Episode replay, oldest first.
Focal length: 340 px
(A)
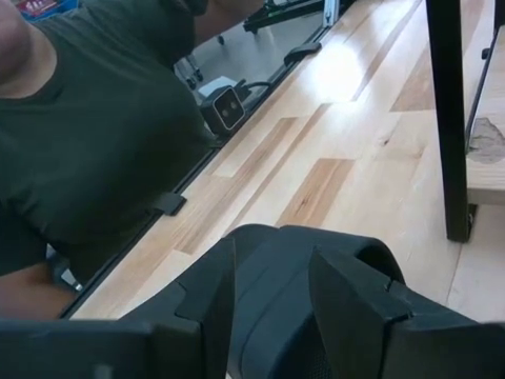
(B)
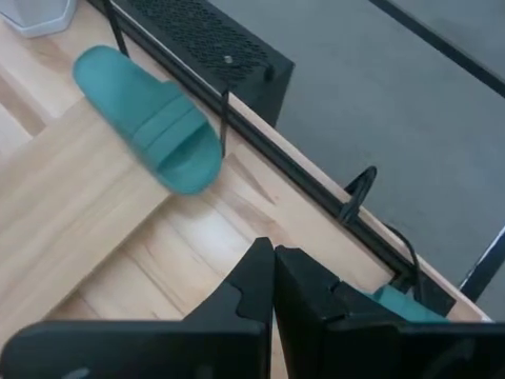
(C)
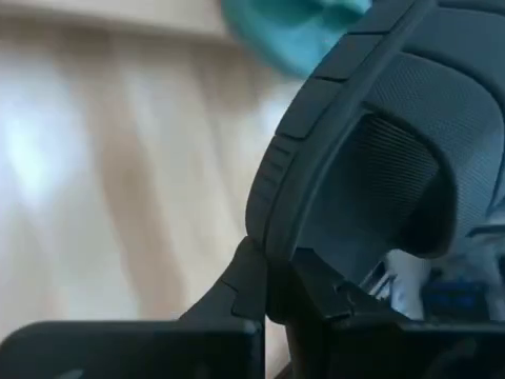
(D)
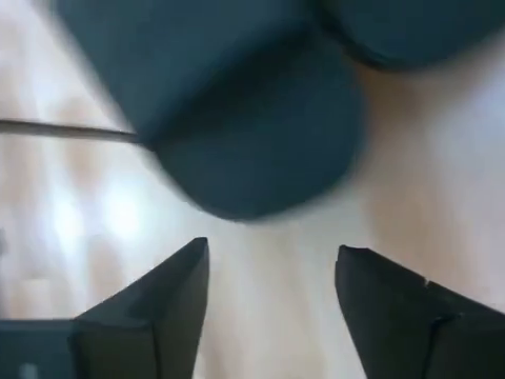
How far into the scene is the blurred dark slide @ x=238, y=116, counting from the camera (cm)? about 14.0 centimetres
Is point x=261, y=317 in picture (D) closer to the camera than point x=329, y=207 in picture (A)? yes
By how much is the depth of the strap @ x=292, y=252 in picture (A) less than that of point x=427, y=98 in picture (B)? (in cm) 136.9 centimetres
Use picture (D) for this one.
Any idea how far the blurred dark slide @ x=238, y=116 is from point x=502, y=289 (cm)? about 14.4 centimetres
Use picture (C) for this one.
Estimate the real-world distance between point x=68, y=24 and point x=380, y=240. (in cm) about 22.8 centimetres
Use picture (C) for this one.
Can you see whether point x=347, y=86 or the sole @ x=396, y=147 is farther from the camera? the sole @ x=396, y=147
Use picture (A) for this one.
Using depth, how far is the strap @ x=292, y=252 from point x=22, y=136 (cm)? about 35.8 centimetres
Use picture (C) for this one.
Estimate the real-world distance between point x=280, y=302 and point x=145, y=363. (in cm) about 5.9 centimetres
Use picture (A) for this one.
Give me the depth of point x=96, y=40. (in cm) about 42.9 centimetres
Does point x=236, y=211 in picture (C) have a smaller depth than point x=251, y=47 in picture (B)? yes
